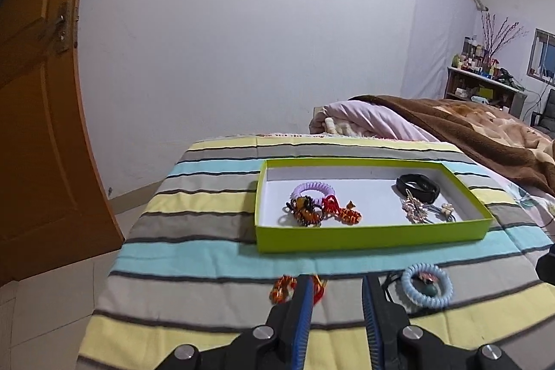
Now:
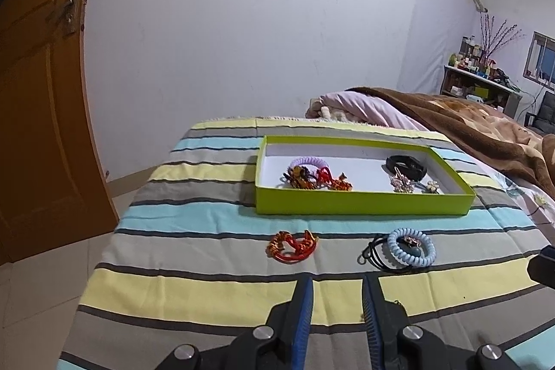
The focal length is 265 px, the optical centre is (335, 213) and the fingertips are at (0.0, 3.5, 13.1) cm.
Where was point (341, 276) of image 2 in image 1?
[351, 324]
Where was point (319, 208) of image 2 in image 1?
[326, 244]
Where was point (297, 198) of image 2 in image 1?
[301, 235]
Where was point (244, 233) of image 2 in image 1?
[245, 277]
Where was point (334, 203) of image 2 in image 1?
[342, 239]
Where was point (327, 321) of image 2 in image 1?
out of view
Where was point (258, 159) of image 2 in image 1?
[258, 188]
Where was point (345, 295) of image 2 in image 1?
[356, 344]
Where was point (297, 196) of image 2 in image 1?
[302, 233]
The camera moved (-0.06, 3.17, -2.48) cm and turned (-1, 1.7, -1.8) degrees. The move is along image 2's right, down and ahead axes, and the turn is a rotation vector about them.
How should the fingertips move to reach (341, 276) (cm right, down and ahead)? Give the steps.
Same point in image 1: (351, 324)
Lens distortion: too large to triangulate
Estimated depth ≈ 22.9 cm
Right of the camera = (x - centre x) · depth / focal length = (341 - 335) · 22.9 / 265 = 0.5 cm
Down from the camera = (y - centre y) · depth / focal length = (276 - 213) · 22.9 / 265 = 5.4 cm
From the fingertips = (right, down, depth) - fingertips = (0.5, 5.4, 22.9) - (0.0, 3.5, 13.1) = (0.5, 1.9, 9.8) cm
Between the fingers? no
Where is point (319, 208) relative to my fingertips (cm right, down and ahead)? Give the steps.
Same point in image 1: (326, 244)
Lens distortion: small
Corrected for the turn = (326, 244) rotated by (1, -1.7, 1.8) degrees = (317, 239)
Parallax in y = 239 - 208 = 31 px
Pixels from centre = 239 - 213 = 26 px
Depth = (focal length · move down - pixels from centre · move ahead) / parallax = (265 · 3.17 - 26 · (-2.48)) / 31 = (840.05 - (-64.48)) / 31 = 904.53 / 31 = 29.2 cm
Right of the camera = (x - centre x) · depth / focal length = (319 - 335) · 29.2 / 265 = -1.8 cm
Down from the camera = (y - centre y) · depth / focal length = (208 - 213) · 29.2 / 265 = -0.6 cm
From the fingertips = (right, down, depth) - fingertips = (-1.8, -0.6, 29.2) - (0.0, 3.5, 13.1) = (-1.8, -4.1, 16.1) cm
Between the fingers? no
